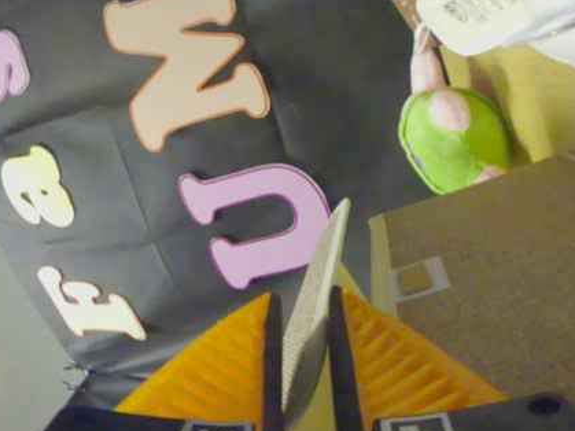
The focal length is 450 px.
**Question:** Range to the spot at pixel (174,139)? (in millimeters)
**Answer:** Approx. 923 mm.

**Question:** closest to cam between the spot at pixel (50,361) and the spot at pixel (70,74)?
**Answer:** The spot at pixel (70,74).

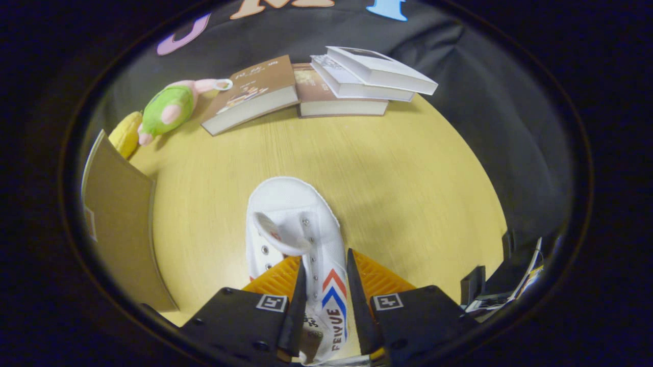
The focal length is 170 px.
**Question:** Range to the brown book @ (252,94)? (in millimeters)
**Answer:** Approx. 196 mm.

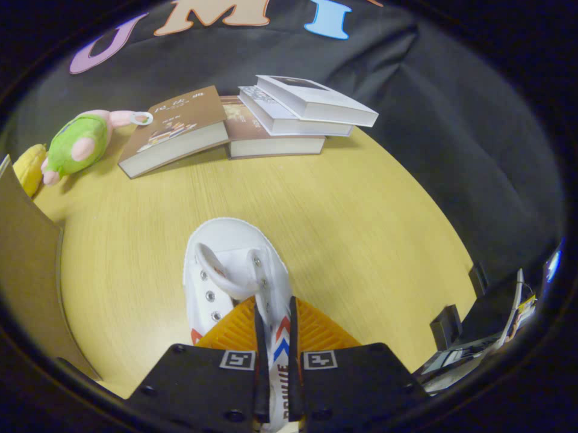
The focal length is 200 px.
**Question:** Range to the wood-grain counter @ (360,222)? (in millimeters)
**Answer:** Approx. 263 mm.

